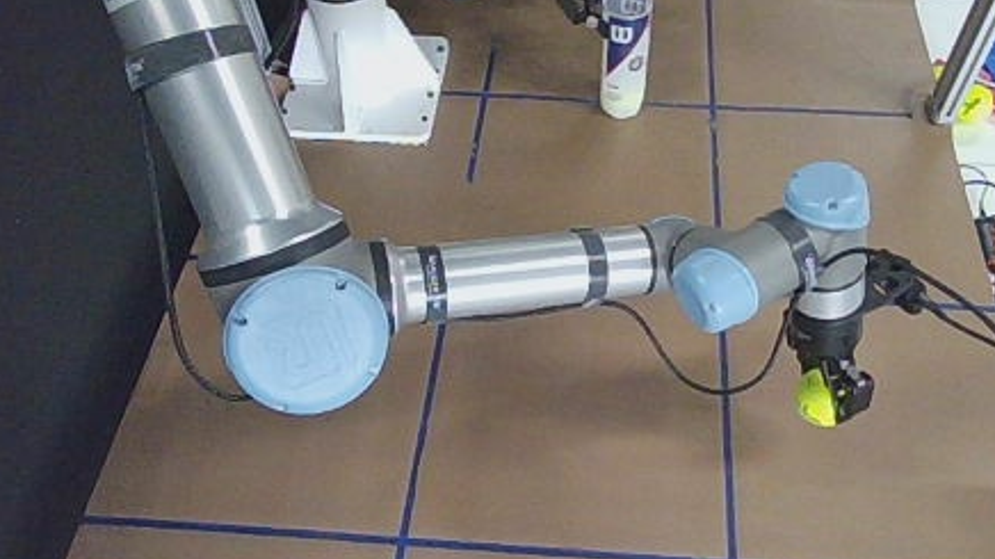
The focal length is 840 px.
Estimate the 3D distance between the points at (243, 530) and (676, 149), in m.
0.88
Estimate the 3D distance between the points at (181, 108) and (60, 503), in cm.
81.1
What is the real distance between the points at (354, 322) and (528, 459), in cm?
51.5
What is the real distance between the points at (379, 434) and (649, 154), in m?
0.64
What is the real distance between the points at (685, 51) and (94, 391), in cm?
113.4
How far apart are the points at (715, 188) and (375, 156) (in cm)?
56.1
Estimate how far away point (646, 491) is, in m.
1.06
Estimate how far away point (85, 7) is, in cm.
109.0
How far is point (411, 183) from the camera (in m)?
1.36
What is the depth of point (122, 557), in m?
1.01
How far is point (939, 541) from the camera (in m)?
1.03
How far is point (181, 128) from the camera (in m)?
0.59
